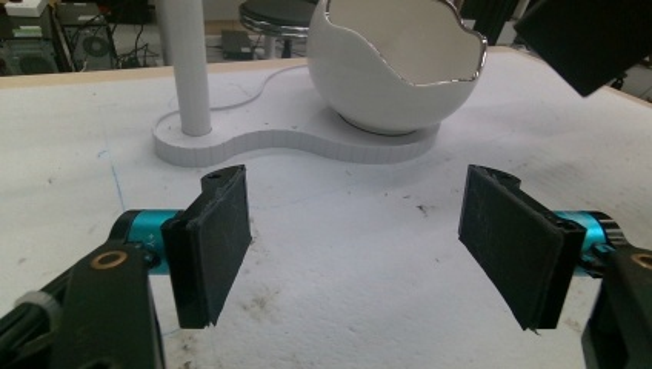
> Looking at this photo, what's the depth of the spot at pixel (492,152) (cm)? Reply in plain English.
The camera is separated from the spot at pixel (492,152) by 30.7 centimeters.
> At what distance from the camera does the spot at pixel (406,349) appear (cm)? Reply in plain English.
From where the picture was taken, the spot at pixel (406,349) is about 15.2 centimeters away.
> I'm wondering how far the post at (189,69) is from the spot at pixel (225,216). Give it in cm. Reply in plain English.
The estimated distance from the post at (189,69) to the spot at pixel (225,216) is 16.0 centimeters.
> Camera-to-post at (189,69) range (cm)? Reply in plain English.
The distance between the lens and the post at (189,69) is 20.8 centimeters.
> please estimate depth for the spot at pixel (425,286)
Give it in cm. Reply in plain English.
The z-distance from the camera to the spot at pixel (425,286) is 18.0 centimeters.
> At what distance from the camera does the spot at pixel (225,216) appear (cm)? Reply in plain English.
Measured from the camera, the spot at pixel (225,216) is 8.2 centimeters away.
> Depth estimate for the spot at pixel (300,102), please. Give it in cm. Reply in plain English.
The scene depth at the spot at pixel (300,102) is 30.1 centimeters.
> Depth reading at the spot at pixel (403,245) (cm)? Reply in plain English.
The z-distance from the camera to the spot at pixel (403,245) is 20.2 centimeters.
